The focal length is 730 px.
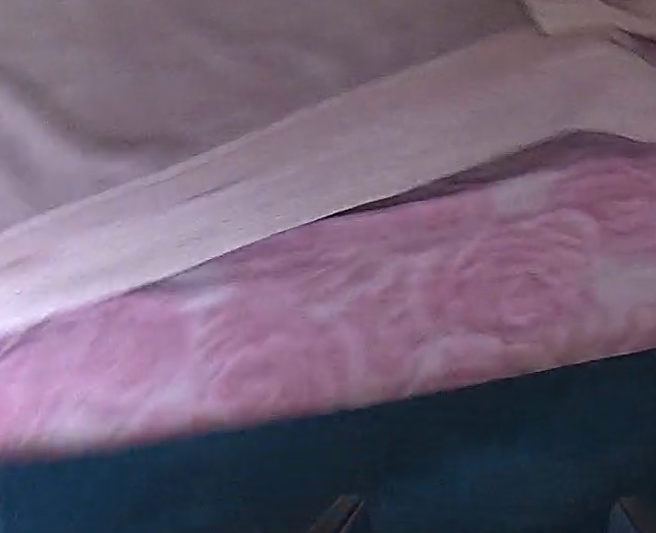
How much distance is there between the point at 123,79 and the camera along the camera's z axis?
55.2cm

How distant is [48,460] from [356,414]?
0.244m

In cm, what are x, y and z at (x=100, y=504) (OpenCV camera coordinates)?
(-16.7, 16.0, 48.7)

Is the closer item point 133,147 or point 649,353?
point 649,353

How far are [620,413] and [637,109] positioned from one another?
0.239 m

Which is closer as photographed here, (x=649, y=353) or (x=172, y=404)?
(x=649, y=353)

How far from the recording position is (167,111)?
1.765 feet

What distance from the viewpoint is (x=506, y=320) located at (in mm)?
500

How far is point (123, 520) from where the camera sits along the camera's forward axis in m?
0.473

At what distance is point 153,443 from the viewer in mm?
508

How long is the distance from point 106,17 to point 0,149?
0.455ft

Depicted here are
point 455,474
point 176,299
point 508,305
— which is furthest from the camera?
point 176,299

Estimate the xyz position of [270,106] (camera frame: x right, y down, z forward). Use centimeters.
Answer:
(-4.4, -11.6, 52.6)

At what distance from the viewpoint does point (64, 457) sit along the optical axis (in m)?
0.520

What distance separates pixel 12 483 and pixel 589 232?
1.584 ft

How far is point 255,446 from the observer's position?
0.485 metres

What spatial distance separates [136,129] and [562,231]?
1.081ft

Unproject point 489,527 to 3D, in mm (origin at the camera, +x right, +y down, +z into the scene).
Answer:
(92, 154, 408)

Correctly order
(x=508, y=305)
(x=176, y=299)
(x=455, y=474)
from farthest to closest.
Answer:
1. (x=176, y=299)
2. (x=508, y=305)
3. (x=455, y=474)

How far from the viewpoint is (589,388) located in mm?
446

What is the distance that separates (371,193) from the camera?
1.824 feet

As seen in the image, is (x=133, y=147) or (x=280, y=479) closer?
(x=280, y=479)

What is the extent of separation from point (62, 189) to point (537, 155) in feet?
1.233
